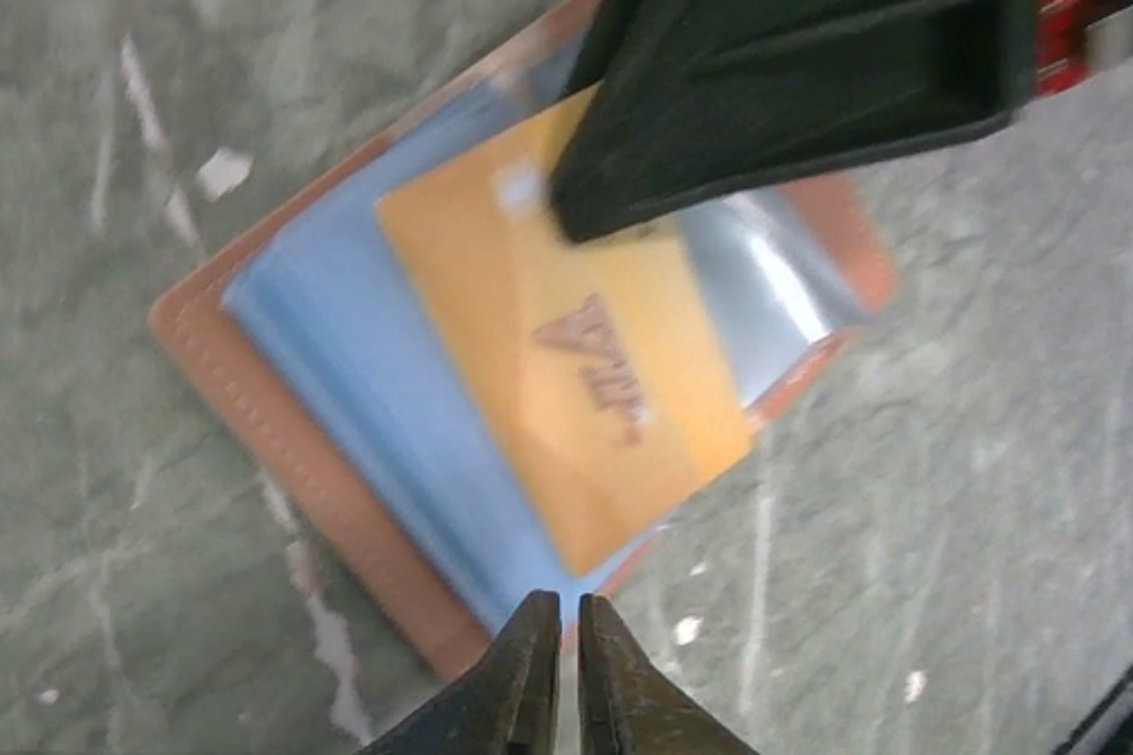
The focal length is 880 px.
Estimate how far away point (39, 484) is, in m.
0.133
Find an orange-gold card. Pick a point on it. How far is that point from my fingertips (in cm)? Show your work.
Where the fingertips would meet: at (582, 615), depth ~ 14.9 cm
Orange-gold card: at (585, 347), depth ~ 17.7 cm
Ahead = object depth - fingertip depth = 17.7 - 14.9 = 2.8 cm
Right of the fingertips ~ 0.1 cm
Down from the fingertips ~ -5.0 cm
Straight-line distance = sqrt(ahead**2 + right**2 + down**2) = sqrt(2.8**2 + 0.1**2 + (-5.0)**2) = 5.7 cm
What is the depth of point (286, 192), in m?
0.154
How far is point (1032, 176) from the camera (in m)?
0.314
